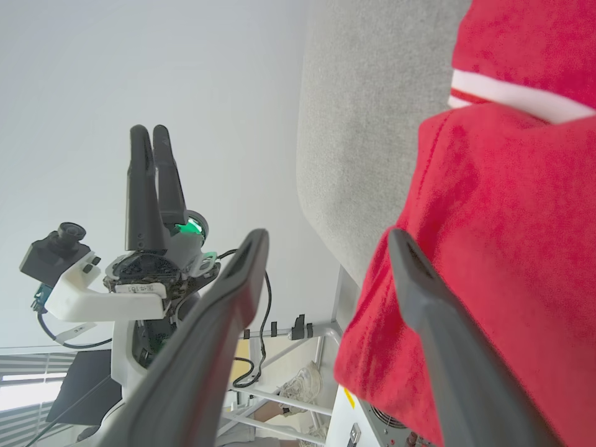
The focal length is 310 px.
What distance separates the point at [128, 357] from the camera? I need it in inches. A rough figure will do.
about 10 in
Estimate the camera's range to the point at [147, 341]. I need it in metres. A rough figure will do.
about 0.24 m
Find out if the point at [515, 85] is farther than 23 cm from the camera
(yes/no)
no
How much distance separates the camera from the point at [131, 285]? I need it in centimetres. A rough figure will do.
about 21 cm
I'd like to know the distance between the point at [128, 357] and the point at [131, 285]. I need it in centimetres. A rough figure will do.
about 8 cm
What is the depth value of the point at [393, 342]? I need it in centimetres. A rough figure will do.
about 14 cm
